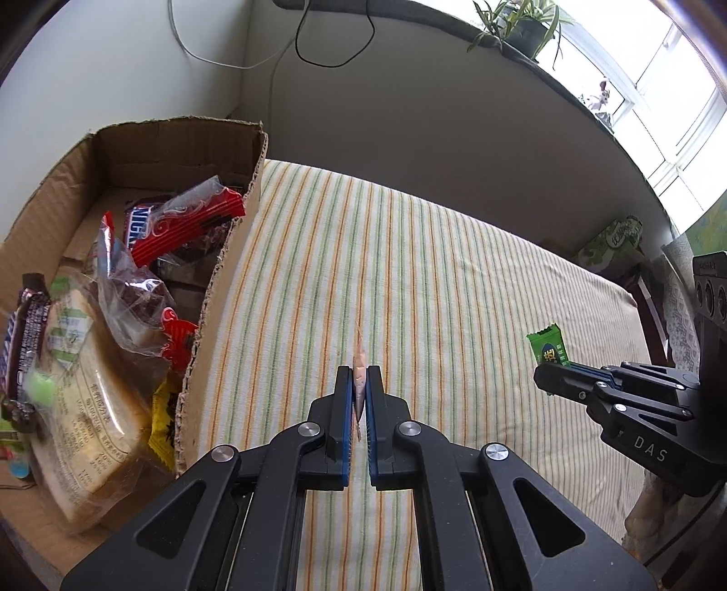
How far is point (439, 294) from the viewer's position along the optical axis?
19.9 cm

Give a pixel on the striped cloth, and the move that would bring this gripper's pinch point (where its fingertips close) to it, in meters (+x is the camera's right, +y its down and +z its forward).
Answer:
[455, 282], offset (0.076, -0.050, 0.078)

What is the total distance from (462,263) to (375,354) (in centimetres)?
11.4

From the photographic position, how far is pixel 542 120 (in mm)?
427

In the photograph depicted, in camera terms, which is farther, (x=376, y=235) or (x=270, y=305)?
(x=376, y=235)

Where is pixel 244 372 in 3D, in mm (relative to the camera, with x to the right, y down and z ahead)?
(-61, 38, 139)

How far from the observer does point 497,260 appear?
9.39 inches

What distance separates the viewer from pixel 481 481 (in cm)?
6.1

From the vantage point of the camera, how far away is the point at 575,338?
0.230m

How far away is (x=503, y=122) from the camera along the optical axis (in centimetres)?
46.1

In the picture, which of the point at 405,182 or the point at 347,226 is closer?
the point at 347,226

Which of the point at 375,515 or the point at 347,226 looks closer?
the point at 375,515

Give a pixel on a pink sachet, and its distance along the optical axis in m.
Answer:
(359, 364), 0.121 m

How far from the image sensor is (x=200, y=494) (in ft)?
0.170

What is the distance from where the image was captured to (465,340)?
0.188 m

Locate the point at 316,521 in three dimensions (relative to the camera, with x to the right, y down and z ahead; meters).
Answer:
(-0.022, 0.112, 0.110)

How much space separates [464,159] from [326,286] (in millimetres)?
575

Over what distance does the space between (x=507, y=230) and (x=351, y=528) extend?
850 millimetres
